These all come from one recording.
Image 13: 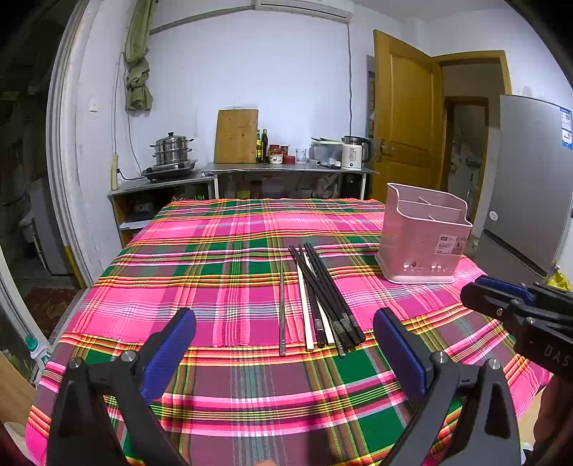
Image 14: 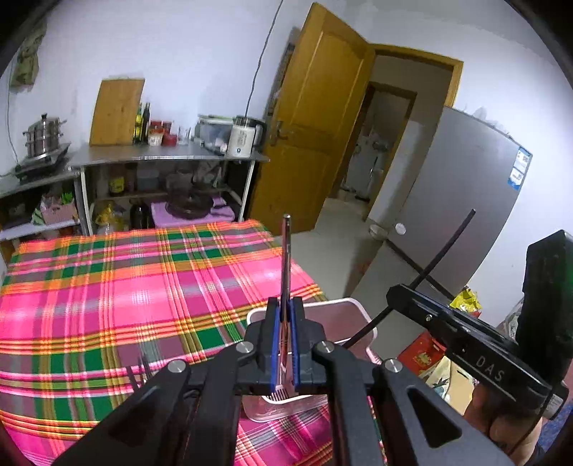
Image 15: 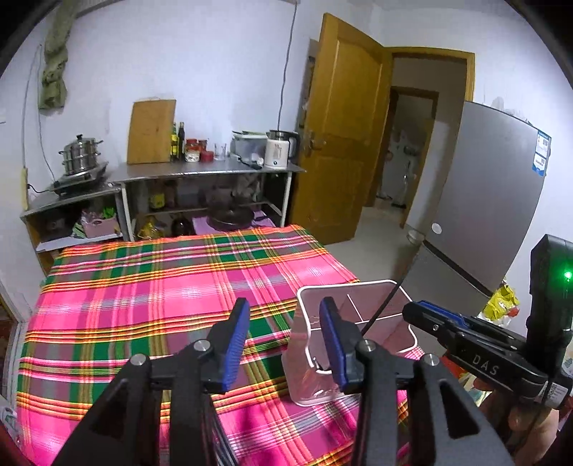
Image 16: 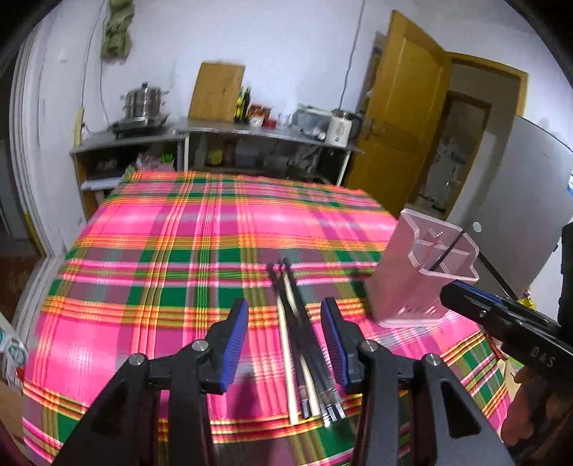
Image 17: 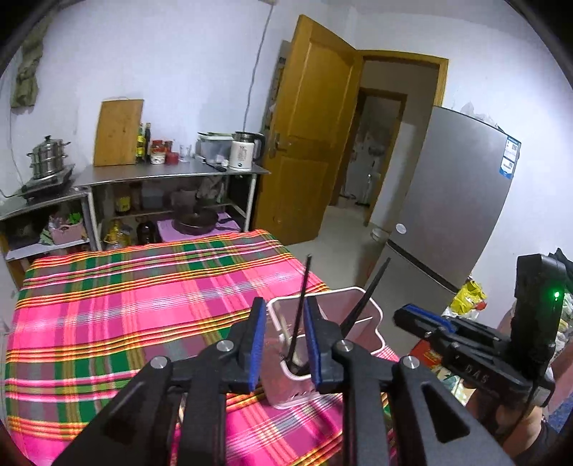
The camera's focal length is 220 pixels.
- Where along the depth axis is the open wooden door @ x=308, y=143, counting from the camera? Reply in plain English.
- It's about 1.568 m away.
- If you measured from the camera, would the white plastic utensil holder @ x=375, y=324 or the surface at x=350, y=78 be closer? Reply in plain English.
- The white plastic utensil holder @ x=375, y=324, by the look of it.
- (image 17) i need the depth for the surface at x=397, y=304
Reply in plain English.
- That's 1.075 m.
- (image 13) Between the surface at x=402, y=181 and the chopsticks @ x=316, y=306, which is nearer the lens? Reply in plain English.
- It looks like the chopsticks @ x=316, y=306 is nearer.
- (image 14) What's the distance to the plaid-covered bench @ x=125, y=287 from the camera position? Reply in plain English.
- 0.324 m or so.
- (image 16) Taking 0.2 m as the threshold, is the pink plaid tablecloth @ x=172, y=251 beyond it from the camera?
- yes
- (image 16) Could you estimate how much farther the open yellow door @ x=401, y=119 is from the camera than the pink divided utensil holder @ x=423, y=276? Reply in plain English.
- The open yellow door @ x=401, y=119 is 1.079 m farther back.
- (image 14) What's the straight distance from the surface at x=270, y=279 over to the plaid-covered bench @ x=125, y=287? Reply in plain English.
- Just about 0.298 m.
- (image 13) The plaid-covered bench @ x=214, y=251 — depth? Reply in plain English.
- Approximately 0.388 m.
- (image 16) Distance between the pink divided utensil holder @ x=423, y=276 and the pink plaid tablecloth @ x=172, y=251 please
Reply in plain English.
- They're about 0.349 m apart.
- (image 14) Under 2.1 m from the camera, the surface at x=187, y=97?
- yes
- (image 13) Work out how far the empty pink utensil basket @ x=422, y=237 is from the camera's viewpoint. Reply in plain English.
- About 0.277 m from the camera.
